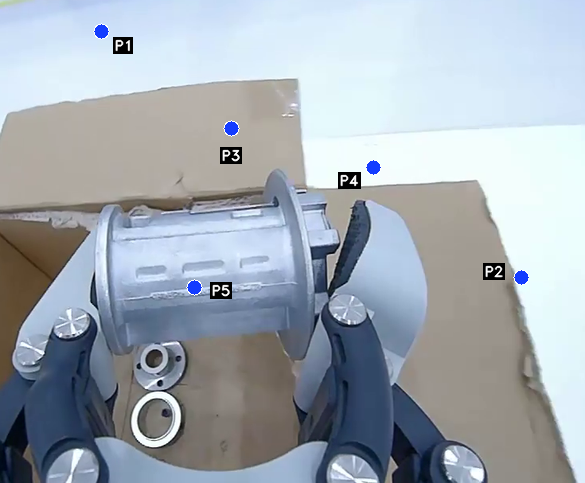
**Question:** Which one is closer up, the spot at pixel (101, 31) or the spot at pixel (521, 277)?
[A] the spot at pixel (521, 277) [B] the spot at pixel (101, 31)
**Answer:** A

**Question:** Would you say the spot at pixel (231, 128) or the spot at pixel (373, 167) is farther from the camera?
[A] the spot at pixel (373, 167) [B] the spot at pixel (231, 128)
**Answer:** A

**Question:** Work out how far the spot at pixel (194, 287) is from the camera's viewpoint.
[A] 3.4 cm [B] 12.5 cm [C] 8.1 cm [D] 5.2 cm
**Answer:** B

